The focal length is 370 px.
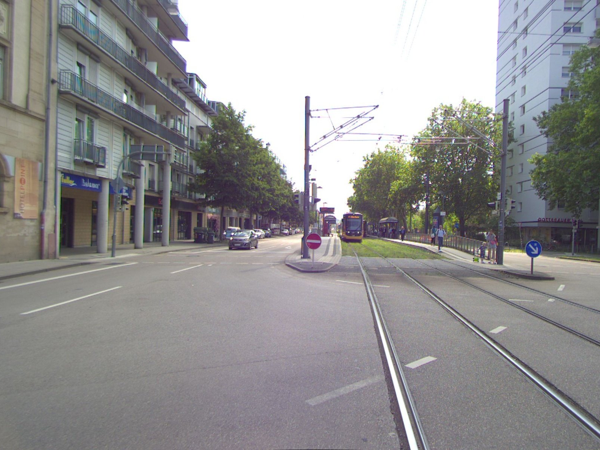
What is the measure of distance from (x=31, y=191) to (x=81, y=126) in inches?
186

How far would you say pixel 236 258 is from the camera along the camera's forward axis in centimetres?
1819

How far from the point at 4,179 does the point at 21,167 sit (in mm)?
888

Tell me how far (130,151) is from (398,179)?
158 feet

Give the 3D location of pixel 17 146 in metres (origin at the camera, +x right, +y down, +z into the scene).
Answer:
(-10.79, -2.90, 14.77)

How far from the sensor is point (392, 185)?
2405 inches

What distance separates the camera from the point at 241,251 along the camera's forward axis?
2383 cm

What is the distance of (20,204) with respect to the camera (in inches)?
586

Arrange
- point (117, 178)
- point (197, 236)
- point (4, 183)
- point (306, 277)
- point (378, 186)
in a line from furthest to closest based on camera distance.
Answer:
1. point (378, 186)
2. point (197, 236)
3. point (117, 178)
4. point (4, 183)
5. point (306, 277)

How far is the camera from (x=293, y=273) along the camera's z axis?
12.7 meters

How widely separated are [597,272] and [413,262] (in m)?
7.11

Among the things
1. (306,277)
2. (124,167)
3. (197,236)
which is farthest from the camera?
(197,236)

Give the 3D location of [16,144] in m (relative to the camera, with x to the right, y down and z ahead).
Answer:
(-10.78, -2.96, 14.73)

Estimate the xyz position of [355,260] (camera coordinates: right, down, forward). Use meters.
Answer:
(2.59, 1.59, 17.05)

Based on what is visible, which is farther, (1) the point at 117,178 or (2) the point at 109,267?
(1) the point at 117,178

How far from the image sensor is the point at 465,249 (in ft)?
81.4

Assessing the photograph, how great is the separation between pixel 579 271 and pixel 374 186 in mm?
56880

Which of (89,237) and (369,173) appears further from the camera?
(369,173)

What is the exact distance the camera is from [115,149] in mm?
21562

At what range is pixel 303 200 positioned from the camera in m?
18.7

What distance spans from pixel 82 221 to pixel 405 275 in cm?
2174

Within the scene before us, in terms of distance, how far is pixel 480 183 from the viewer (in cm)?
5339
